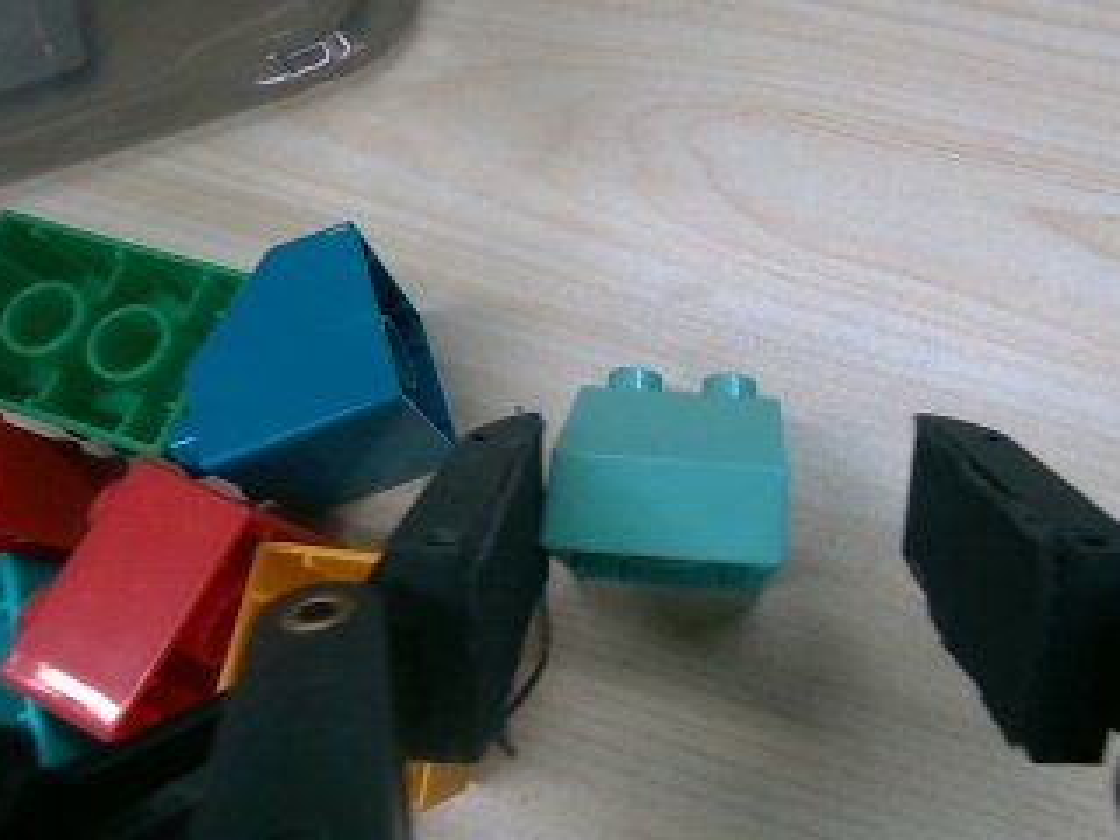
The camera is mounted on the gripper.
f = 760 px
What gripper opening do I need for the teal plastic building brick @ [666, 498]? (Unit: centimeters) Return JSON.
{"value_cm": 2.7}
How far does the camera sit from the teal plastic building brick @ [666, 498]? (Unit: centimeters) Return JSON.
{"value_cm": 8.9}
